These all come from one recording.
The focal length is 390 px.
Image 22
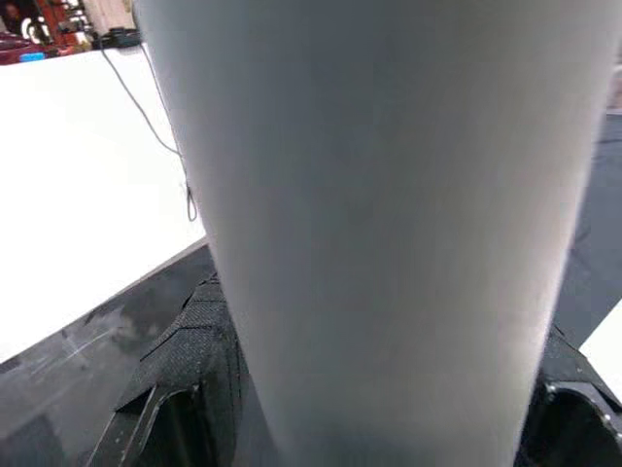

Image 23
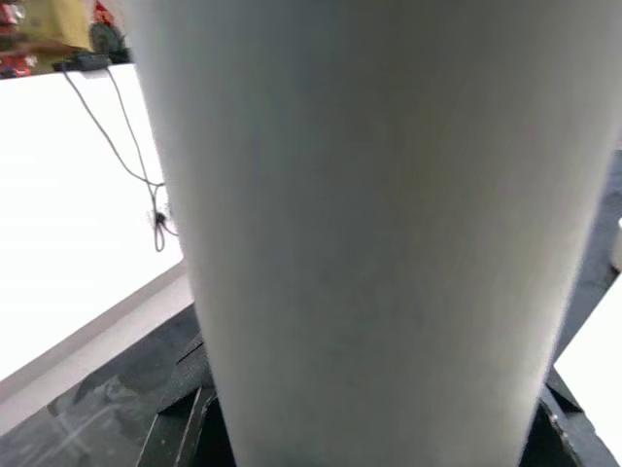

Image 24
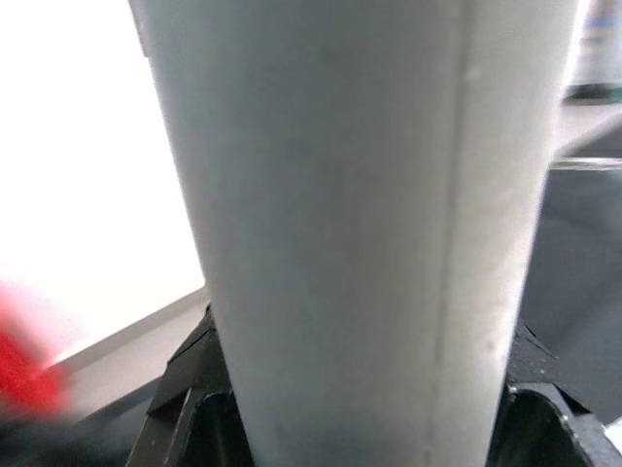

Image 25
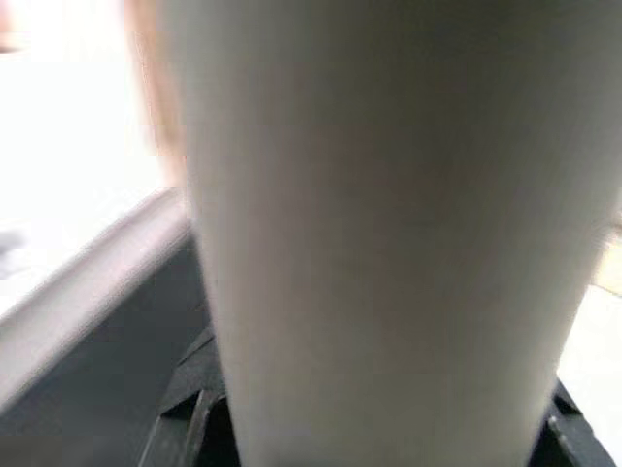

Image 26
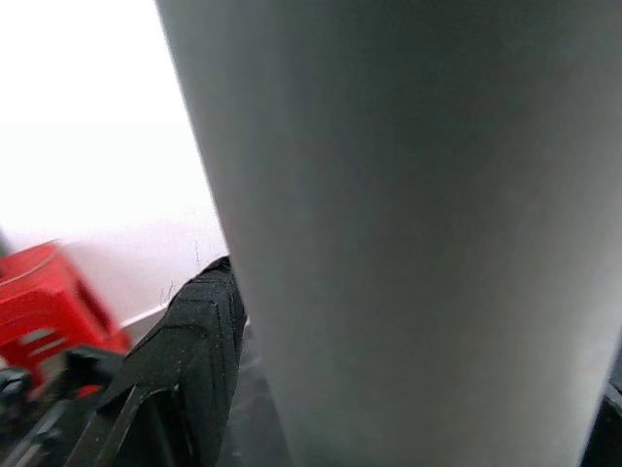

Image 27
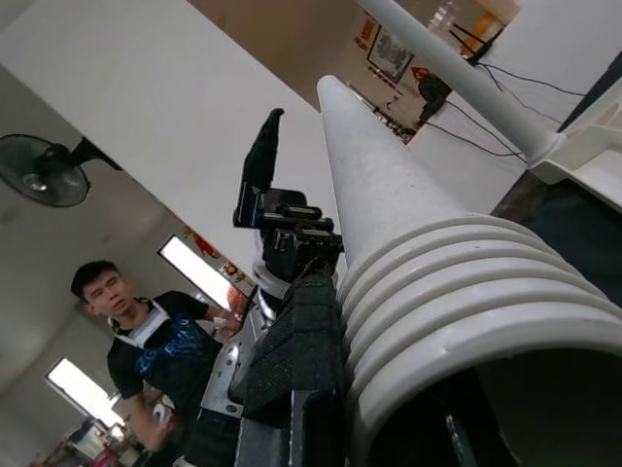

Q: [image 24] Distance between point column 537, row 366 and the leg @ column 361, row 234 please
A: Straight line: 46 millimeters.
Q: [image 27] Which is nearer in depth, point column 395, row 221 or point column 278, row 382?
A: Point column 278, row 382, by the look of it.
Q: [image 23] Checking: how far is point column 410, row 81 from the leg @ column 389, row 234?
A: Close to 16 millimeters.
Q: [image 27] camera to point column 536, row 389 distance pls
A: Point column 536, row 389 sits about 93 millimeters away.
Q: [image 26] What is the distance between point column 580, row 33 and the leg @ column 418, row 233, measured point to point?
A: Best guess: 25 millimeters.
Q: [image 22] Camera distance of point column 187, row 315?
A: That's 75 millimeters.
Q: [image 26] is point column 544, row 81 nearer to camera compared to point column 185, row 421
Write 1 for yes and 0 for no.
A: 1
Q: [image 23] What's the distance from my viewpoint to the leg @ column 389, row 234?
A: 42 millimeters.
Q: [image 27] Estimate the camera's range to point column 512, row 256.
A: Roughly 73 millimeters from the viewpoint.
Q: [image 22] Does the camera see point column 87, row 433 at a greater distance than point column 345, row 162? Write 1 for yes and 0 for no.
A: 1
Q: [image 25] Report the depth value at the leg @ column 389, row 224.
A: Around 38 millimeters.
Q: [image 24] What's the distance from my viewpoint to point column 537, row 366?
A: Around 65 millimeters.
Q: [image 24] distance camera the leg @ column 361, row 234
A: Estimated at 42 millimeters.
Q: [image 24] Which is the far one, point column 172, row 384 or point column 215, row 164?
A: Point column 172, row 384 is further away.
